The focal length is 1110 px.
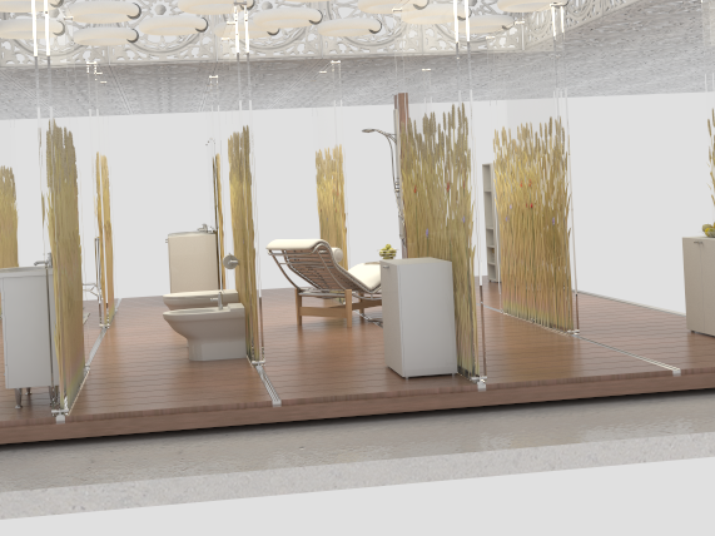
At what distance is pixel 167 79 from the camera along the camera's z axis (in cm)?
1426

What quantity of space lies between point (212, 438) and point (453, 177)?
2183 millimetres

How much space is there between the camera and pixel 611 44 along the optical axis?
13.1 metres

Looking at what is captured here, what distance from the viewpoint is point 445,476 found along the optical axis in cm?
580

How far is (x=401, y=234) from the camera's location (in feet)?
45.5

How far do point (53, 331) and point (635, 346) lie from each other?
4096 mm

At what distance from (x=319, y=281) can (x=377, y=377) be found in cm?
319

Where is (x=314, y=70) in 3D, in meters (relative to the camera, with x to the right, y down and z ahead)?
(-0.55, -2.54, 14.15)

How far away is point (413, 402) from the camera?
6.71 meters

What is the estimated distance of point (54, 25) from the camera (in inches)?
260

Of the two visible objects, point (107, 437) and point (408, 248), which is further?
point (408, 248)

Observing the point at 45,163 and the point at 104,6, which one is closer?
the point at 45,163

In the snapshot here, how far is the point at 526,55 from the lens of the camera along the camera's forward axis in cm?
926

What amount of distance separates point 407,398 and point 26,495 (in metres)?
2.30

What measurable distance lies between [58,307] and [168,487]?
1.54 metres

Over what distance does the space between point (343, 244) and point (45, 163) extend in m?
5.65

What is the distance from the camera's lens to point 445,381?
699cm

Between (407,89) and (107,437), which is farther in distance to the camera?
(407,89)

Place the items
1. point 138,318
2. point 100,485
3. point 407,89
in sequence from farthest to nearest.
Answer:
point 138,318 → point 407,89 → point 100,485

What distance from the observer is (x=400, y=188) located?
544 inches

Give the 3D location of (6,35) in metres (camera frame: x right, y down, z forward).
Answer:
(-3.66, -2.42, 11.35)

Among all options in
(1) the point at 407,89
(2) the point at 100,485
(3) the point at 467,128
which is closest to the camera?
(2) the point at 100,485

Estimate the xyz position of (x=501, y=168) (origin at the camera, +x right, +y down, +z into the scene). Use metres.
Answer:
(1.32, -0.91, 10.18)
